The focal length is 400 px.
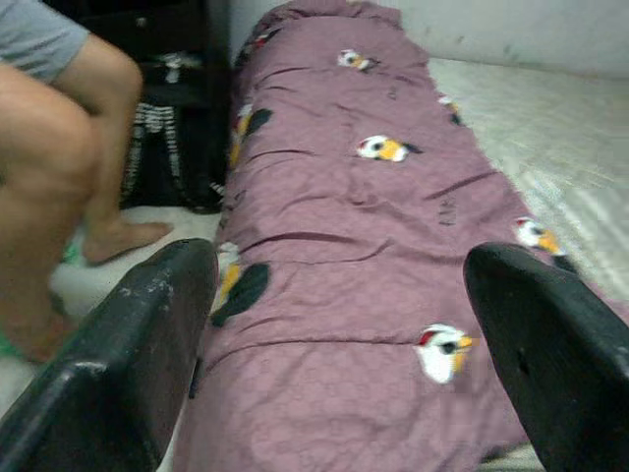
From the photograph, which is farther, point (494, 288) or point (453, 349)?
point (453, 349)

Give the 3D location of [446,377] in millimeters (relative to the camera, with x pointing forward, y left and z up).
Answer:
(427, -137, -151)

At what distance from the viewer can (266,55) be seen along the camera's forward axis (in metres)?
1.117

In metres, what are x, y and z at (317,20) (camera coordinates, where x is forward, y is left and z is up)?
(1.222, 0.001, 0.662)

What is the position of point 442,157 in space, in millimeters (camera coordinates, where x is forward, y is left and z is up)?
(818, -255, 160)

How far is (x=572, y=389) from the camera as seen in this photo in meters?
0.062

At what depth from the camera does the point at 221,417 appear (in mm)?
399

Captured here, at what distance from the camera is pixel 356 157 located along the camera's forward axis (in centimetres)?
78.2

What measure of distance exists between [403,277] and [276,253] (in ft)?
0.584

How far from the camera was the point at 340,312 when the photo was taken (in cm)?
48.3

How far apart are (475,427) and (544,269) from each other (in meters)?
0.334

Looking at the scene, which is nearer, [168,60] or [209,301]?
[209,301]

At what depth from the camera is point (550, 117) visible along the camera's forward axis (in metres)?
1.136

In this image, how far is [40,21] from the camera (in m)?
0.719

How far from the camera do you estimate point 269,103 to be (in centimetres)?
92.4

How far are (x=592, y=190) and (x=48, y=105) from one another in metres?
0.982

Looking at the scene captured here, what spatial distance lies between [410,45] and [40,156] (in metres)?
1.091

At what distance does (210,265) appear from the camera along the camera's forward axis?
100 millimetres

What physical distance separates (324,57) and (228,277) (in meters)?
0.785

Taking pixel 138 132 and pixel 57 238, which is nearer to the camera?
pixel 57 238

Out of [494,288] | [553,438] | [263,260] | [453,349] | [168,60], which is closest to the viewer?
[553,438]

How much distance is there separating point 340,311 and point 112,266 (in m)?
0.807

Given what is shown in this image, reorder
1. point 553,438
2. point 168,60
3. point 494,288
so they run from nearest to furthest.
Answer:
point 553,438
point 494,288
point 168,60
